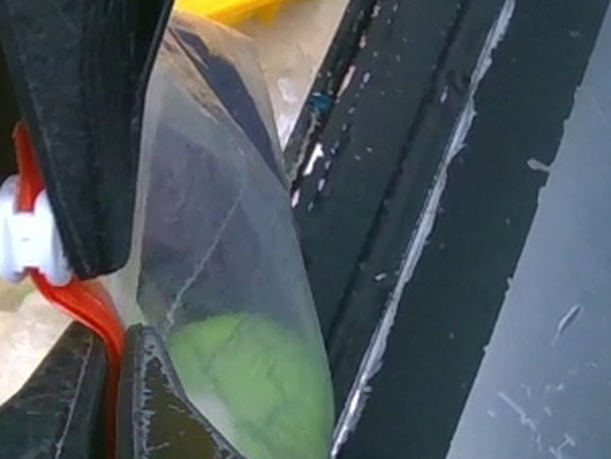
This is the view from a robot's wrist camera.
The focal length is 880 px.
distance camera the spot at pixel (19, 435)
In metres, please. Around 0.091 metres.
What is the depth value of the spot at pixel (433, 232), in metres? Around 0.435 metres.
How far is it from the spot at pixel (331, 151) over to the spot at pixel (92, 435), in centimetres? Around 34.9 centimetres.
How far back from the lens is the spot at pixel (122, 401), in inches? Around 4.2 inches.
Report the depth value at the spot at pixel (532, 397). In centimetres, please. Around 43.0 centimetres.
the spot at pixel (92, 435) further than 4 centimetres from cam Yep.
